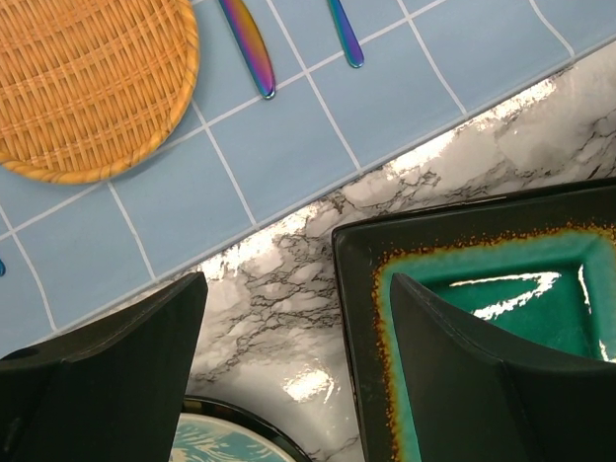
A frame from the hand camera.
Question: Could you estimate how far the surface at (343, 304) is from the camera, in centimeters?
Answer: Close to 25.4 cm.

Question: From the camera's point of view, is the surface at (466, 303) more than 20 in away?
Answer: no

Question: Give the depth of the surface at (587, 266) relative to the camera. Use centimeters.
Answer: Around 24.8 cm.

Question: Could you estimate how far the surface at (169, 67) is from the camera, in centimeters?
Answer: Roughly 26.4 cm.

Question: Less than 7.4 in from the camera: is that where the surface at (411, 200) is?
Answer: no

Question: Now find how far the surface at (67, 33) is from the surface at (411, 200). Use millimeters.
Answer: Estimated: 269 mm.

